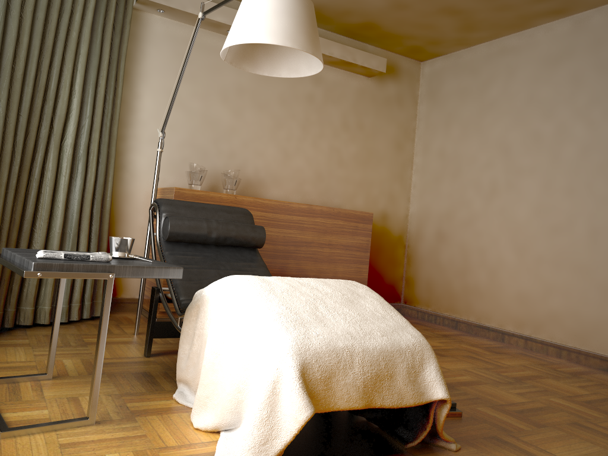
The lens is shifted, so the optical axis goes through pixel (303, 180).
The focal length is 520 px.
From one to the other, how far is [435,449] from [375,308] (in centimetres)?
51

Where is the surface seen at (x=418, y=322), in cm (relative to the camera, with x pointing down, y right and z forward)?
(124, 101, 460)

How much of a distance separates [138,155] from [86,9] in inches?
41.5

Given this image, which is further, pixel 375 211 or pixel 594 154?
pixel 375 211

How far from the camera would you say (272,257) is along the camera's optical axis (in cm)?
382

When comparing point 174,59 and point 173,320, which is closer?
point 173,320

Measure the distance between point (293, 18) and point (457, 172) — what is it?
2.94 metres

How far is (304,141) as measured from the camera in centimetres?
451

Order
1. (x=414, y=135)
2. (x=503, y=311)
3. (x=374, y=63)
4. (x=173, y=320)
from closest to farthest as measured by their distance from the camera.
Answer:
(x=173, y=320) → (x=503, y=311) → (x=374, y=63) → (x=414, y=135)

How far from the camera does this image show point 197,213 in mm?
2925

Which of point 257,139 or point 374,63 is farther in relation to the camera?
point 374,63

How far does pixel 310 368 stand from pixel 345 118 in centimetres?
343

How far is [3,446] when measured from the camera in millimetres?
1503

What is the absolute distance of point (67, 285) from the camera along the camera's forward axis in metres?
3.11

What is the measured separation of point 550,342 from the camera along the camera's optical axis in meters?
3.69

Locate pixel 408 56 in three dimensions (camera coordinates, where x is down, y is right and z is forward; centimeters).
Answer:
(-121, 102, 510)

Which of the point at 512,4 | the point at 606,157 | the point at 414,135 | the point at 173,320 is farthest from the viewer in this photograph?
the point at 414,135

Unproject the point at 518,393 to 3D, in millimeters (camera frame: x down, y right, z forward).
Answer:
(1060, 1068, 2616)

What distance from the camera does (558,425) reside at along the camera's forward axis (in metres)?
2.18

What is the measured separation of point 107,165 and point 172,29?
1.19 metres

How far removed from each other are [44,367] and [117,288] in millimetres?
1423

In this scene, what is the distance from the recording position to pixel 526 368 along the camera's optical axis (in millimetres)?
3195

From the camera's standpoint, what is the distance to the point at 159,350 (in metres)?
2.76
